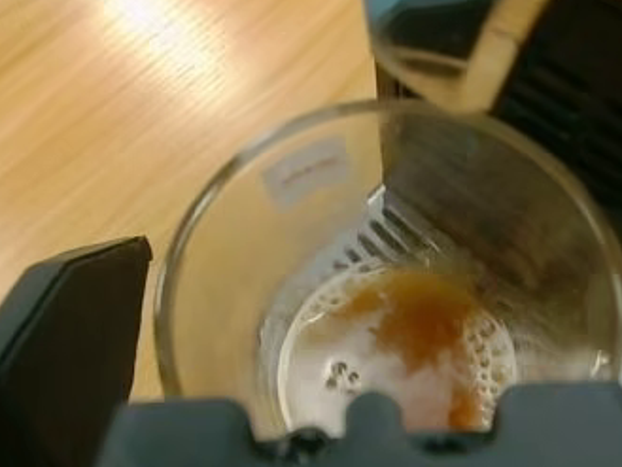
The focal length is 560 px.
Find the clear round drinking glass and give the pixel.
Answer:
[392,290]

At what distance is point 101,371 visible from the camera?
0.099 metres

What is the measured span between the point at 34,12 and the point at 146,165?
0.349ft

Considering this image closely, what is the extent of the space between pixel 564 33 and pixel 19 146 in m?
0.227

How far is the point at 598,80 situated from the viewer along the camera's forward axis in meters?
0.084

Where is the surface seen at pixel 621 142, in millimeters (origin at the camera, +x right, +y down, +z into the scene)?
(52, -15, 91)

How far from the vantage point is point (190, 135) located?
0.238 meters

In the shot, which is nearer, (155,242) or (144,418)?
(144,418)

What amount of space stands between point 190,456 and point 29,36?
271 millimetres

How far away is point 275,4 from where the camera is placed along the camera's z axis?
0.265m

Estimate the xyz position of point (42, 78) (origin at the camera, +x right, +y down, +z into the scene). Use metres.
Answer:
(-0.116, -0.067, 0.261)

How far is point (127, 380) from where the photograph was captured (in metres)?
0.108

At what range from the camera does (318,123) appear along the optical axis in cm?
9.9

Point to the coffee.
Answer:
(424, 339)

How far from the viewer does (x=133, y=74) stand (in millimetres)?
256

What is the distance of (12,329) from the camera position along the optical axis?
3.20 inches

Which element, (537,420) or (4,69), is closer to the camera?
(537,420)

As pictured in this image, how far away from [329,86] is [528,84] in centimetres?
15.4
